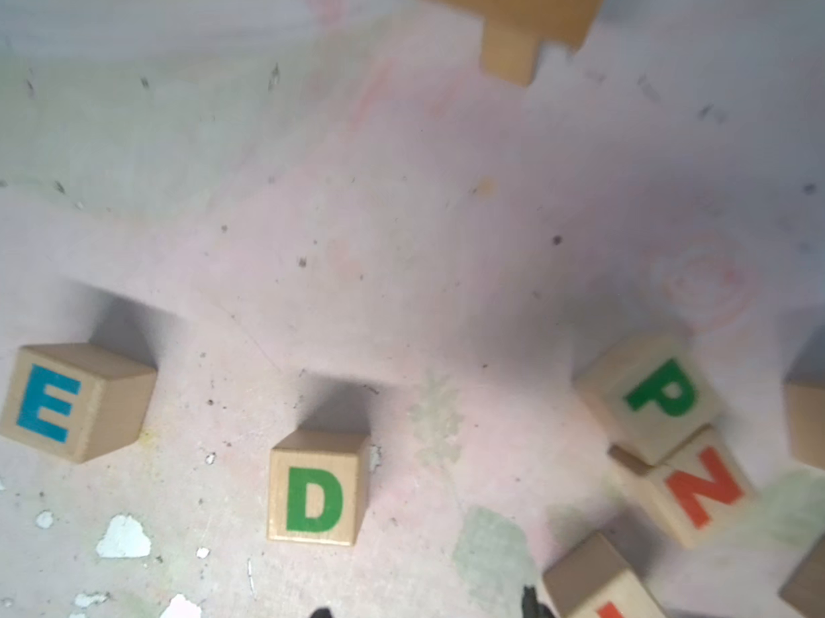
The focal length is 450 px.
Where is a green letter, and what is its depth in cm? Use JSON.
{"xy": [303, 476], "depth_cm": 14.9}
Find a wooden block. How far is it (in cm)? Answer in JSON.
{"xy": [80, 392], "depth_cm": 14.8}
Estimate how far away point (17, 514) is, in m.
0.18
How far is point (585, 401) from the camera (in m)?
0.17
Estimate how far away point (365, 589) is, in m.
0.18
